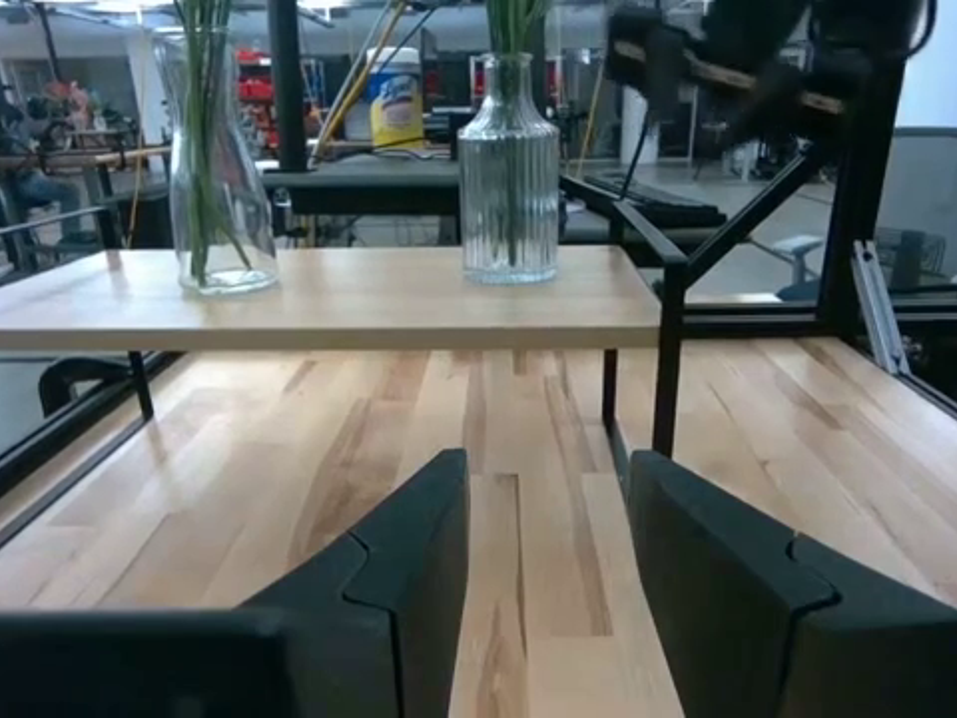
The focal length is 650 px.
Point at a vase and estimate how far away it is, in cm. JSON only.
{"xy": [511, 200], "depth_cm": 39.0}
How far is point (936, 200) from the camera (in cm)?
252.2
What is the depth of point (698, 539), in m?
0.077
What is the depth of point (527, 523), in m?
0.417
